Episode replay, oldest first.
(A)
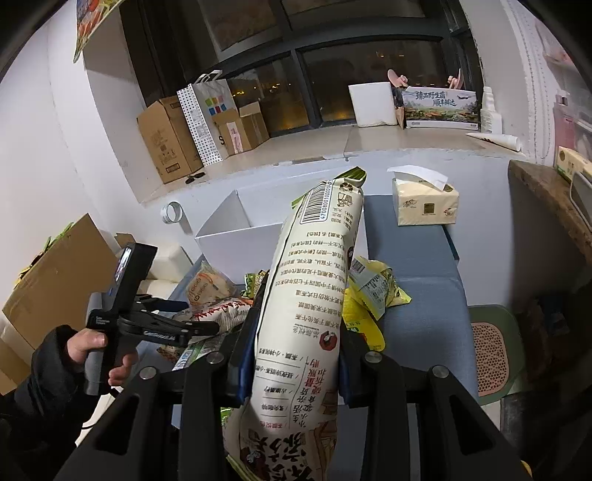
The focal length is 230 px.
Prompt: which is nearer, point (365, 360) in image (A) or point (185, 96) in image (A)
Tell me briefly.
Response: Point (365, 360) in image (A) is closer to the camera.

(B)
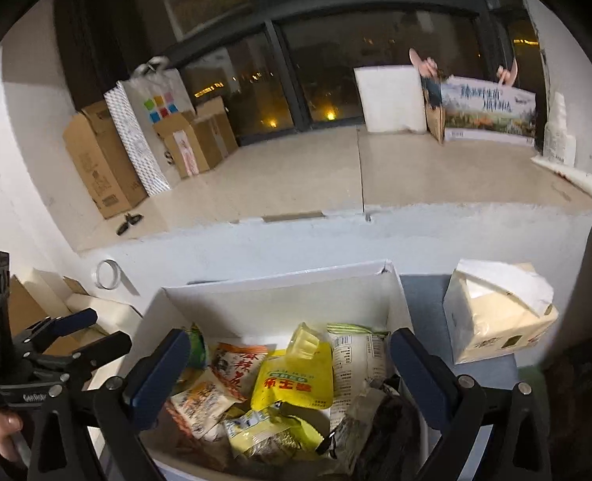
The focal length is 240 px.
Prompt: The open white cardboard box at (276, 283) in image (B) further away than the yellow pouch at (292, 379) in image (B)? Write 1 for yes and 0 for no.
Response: 1

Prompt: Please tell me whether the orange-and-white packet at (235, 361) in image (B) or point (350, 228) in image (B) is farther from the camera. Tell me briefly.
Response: Point (350, 228) in image (B) is the farther one.

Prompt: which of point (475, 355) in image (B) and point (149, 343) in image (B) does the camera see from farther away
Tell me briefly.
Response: Point (149, 343) in image (B), I'd say.

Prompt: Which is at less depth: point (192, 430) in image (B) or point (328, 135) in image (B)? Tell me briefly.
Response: It looks like point (192, 430) in image (B) is nearer.

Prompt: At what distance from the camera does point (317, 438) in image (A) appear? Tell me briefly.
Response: 2.7 inches or so.

